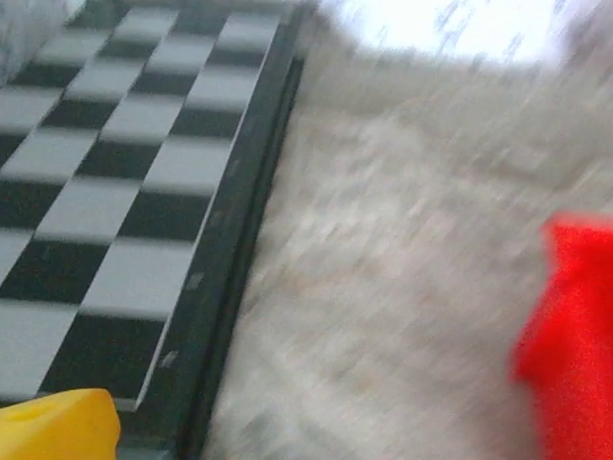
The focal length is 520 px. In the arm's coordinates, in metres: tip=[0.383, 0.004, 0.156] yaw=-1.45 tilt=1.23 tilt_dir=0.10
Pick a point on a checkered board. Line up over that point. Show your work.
Checkered board: pixel (95, 196)
Going straight down, the gripper lands: below the picture
Error right in the picture ≈ -0.142 m
Error up in the picture ≈ 0.160 m
Picture right, in the arm's axes = (cos(yaw), sin(yaw)) = (cos(-1.45), sin(-1.45)) = (0.121, -0.993)
Picture up, in the arm's axes = (-sin(yaw), cos(yaw)) = (0.993, 0.121)
Move = error right · picture right + error up · picture up = -0.142 · (0.121, -0.993) + 0.160 · (0.993, 0.121) = (0.142, 0.160) m
Target = tip + move = (0.383, 0.004) + (0.142, 0.160) = (0.525, 0.164) m
Distance to move = √(0.142² + 0.160²) = 0.214 m
Already lined up (within 0.02 m)? 0.214 ≥ 0.02, so no
